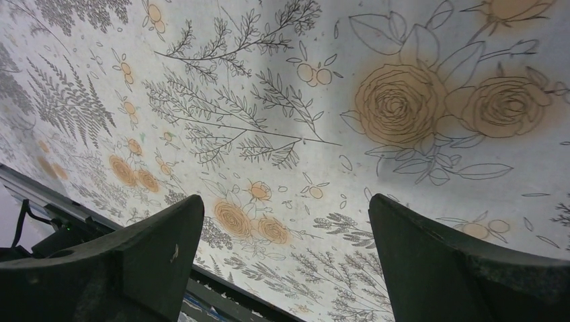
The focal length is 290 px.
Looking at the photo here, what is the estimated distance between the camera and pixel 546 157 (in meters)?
0.116

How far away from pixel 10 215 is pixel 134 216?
21.28 inches

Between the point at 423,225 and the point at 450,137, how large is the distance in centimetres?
5.4

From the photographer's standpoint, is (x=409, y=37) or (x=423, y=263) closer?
(x=423, y=263)

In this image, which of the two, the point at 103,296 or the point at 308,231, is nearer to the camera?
the point at 103,296

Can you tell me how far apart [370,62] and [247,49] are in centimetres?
6.8

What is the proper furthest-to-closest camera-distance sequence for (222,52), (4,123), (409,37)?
(4,123)
(222,52)
(409,37)

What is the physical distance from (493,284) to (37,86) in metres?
0.406

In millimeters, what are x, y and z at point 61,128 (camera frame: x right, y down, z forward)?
(-260, -41, 330)

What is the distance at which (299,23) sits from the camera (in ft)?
0.450

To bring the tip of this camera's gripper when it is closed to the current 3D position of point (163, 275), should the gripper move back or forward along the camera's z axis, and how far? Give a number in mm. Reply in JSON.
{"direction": "back", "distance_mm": 49}

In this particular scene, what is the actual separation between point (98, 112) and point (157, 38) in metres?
0.131

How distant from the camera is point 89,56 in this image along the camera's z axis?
232 millimetres

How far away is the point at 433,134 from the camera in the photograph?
0.438 feet

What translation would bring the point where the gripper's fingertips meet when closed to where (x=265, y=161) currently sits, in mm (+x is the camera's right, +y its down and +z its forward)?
(-14, -20, 47)

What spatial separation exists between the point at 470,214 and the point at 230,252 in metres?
0.214

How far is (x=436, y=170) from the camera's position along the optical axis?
0.142 meters

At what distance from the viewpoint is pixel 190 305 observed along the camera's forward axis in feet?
1.372

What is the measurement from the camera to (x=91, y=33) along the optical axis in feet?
0.707

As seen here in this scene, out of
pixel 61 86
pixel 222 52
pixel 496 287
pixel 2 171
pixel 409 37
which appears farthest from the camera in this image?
pixel 2 171

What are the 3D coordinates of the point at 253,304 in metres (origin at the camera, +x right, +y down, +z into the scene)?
(-0.040, 0.160, 0.329)

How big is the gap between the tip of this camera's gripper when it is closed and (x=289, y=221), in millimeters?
72

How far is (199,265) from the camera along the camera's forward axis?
342 millimetres

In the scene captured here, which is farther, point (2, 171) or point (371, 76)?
point (2, 171)

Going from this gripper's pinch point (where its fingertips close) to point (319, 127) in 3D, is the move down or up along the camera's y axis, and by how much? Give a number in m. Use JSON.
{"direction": "up", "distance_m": 0.039}

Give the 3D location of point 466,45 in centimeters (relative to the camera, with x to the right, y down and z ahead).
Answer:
(6.8, -4.6, 11.0)

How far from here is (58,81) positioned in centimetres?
27.8
